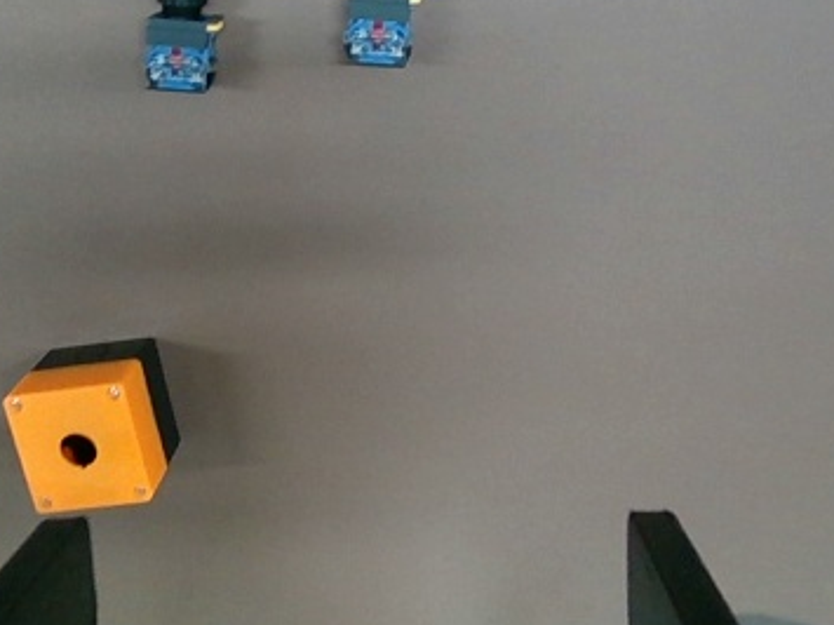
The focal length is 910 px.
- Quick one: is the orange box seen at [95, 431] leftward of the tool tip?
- Yes
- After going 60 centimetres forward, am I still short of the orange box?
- No
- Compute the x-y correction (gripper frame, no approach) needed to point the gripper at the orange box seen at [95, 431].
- 17.3 centimetres left; 11.5 centimetres down
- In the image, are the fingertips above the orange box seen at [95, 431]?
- No
